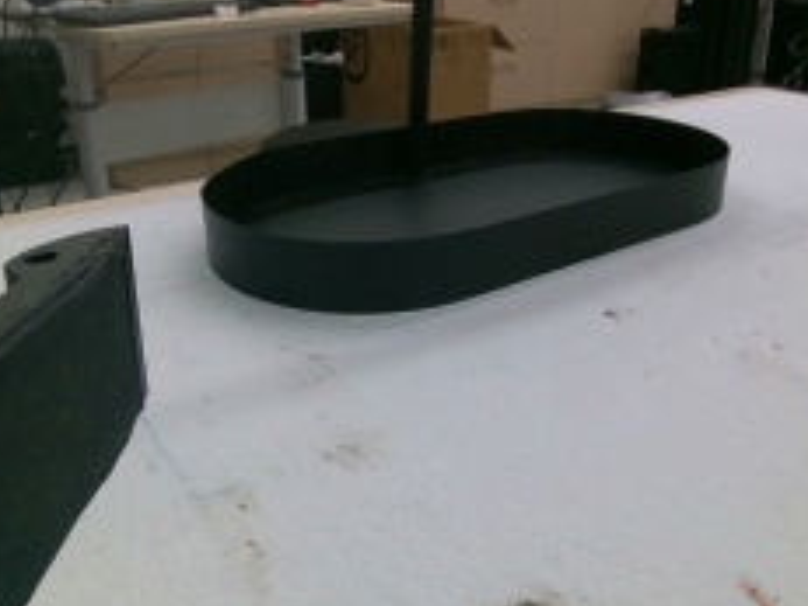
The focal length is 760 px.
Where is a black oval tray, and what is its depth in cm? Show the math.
Location: (397, 218)
Endpoints: (207, 246), (723, 172)
Size in pixels = sqrt((723 - 207)**2 + (246 - 172)**2) = 521 px
Actual size ~ 25.4 cm
Distance from the camera = focal length * actual size / size in pixels = 760 * 25.4 / 521 = 37.1 cm
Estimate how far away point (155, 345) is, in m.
0.277
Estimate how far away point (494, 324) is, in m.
0.290
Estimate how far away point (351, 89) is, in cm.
273.8
